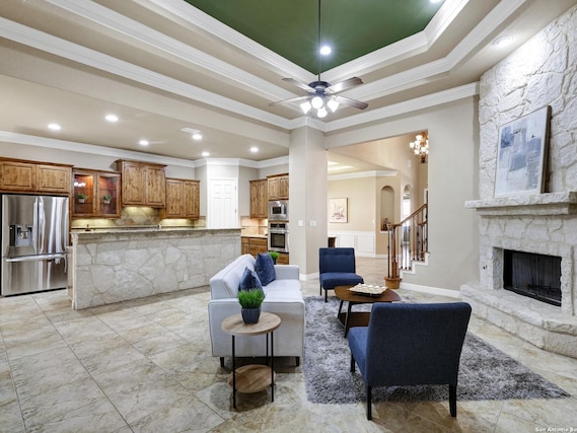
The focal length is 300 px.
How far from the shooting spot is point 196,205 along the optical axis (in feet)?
28.3

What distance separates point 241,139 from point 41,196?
3.87 metres

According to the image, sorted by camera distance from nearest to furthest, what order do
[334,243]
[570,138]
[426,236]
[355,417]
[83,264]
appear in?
[355,417], [570,138], [83,264], [426,236], [334,243]

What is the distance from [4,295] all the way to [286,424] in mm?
5903

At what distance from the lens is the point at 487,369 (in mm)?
2584

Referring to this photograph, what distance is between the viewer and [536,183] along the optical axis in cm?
328

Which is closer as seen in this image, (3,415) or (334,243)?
(3,415)

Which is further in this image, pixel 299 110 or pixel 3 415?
pixel 299 110

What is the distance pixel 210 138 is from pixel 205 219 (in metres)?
3.14

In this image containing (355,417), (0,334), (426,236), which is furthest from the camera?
(426,236)

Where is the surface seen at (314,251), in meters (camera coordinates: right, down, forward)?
(0.58, 0.77, 6.39)

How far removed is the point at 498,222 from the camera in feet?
13.0

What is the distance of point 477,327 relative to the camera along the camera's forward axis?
359 centimetres

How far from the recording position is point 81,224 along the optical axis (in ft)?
22.7

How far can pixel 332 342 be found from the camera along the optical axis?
319 centimetres

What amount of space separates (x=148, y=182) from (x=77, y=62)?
4194mm

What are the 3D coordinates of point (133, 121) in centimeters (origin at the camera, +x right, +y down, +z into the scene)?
(-259, -160, 505)

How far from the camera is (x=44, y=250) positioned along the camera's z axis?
5604 millimetres

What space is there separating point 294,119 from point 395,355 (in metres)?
5.37

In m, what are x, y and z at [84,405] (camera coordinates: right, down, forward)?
(-1.50, 1.39, 2.23)

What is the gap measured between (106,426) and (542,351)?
387 centimetres

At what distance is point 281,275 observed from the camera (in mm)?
4322

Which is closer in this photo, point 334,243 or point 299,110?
point 299,110
